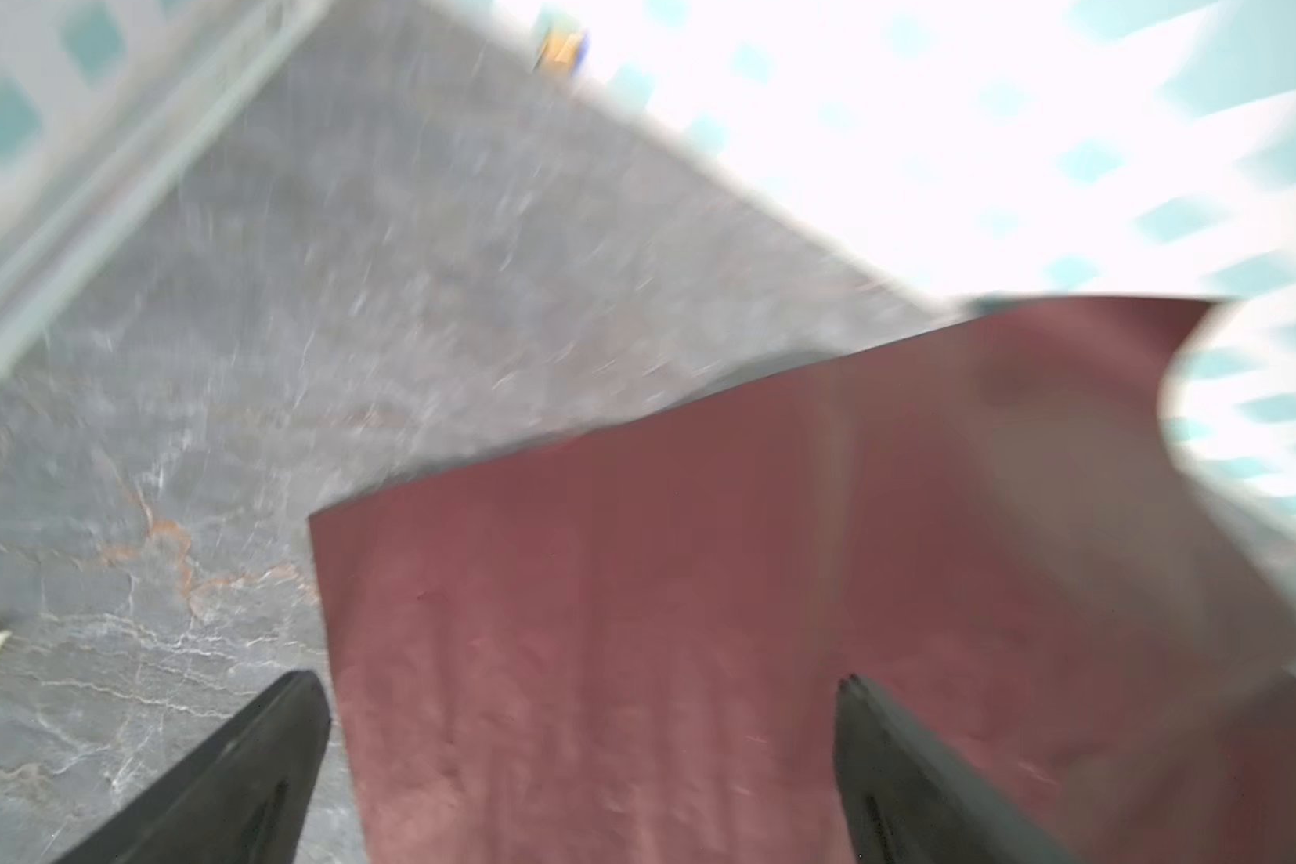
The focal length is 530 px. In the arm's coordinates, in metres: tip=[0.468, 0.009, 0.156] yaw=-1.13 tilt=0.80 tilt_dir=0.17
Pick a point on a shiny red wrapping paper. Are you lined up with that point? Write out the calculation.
Shiny red wrapping paper: at (605, 605)
Spot straight below the gripper: (483, 631)
Offset right in the picture ~ 0.057 m
Offset up in the picture ~ 0.009 m
Picture right, in the arm's axes = (cos(yaw), sin(yaw)) = (cos(-1.13), sin(-1.13)) = (0.427, -0.904)
Picture up, in the arm's axes = (-sin(yaw), cos(yaw)) = (0.904, 0.427)
Move = offset right * picture right + offset up * picture up = 0.057 * (0.427, -0.904) + 0.009 * (0.904, 0.427) = (0.032, -0.048) m
Target = tip + move = (0.468, 0.009) + (0.032, -0.048) = (0.500, -0.039) m
Distance to move = sqrt(0.032**2 + (-0.048)**2) = 0.058 m
Lined up (within 0.02 m)? 0.058 >= 0.02, so no
